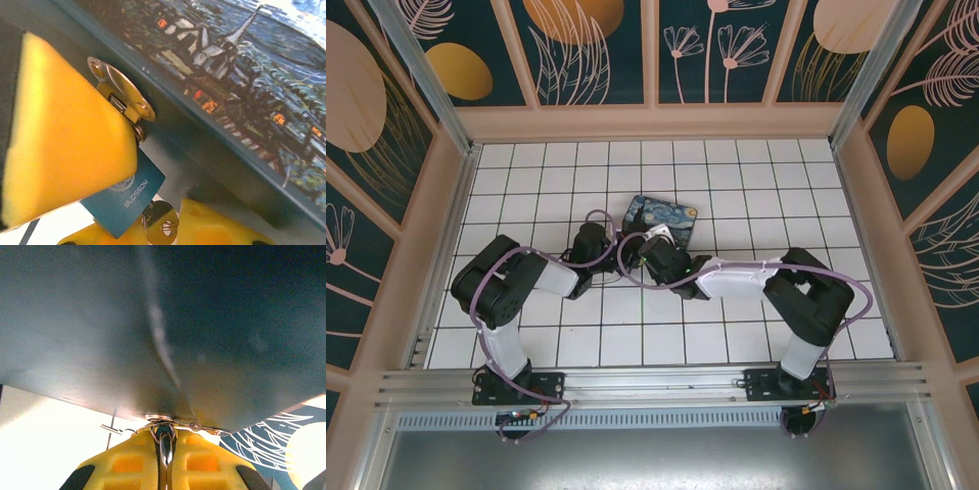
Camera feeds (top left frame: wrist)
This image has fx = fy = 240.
What's the distance from my viewpoint to the padlock at pixel (x=124, y=199)? (in centimetres) Digits only. Answer: 6.8
Would you say the key at pixel (x=167, y=228) lies more than 4 centimeters from where the camera is? (Y/N) Answer: Y
is the surface at (x=207, y=183) nearer to camera compared to the surface at (x=51, y=234)
(Y/N) Answer: Y
Under 20 centimeters from the camera, the surface at (x=184, y=203)? (Y/N) Answer: Y
I want to know how far the surface at (x=70, y=213) is from the camera. (in centimetres) Digits only. Answer: 12.4
